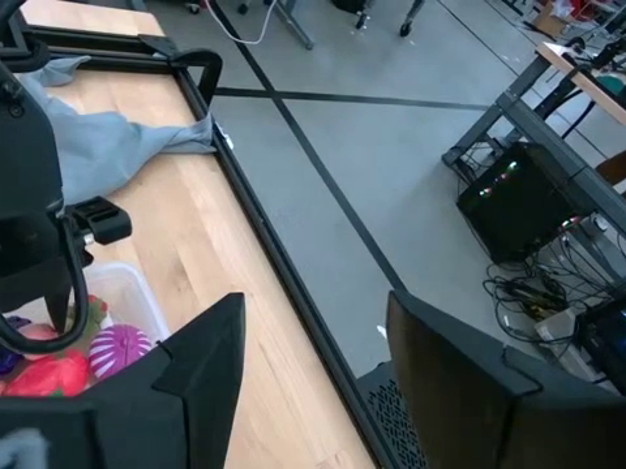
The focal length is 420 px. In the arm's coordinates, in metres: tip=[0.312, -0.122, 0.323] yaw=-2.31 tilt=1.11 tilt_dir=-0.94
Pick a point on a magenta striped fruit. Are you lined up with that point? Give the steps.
Magenta striped fruit: pixel (120, 345)
Where the gripper would land if lowered straight down: below the picture
Gap right in the picture ≈ -0.045 m
Gap up in the picture ≈ 0.113 m
Picture right, in the arm's axes = (cos(yaw), sin(yaw)) = (cos(-2.31), sin(-2.31)) = (-0.674, -0.739)
Picture up, in the arm's axes = (-sin(yaw), cos(yaw)) = (0.739, -0.674)
Move = gap right × picture right + gap up × picture up = -0.045 × (-0.674, -0.739) + 0.113 × (0.739, -0.674) = (0.114, -0.043) m
New position = tip + move = (0.312, -0.122) + (0.114, -0.043) = (0.426, -0.165) m
Length of the move = √(0.114² + (-0.043)²) = 0.122 m
Lined up (within 0.02 m)? 0.122 ≥ 0.02, so no
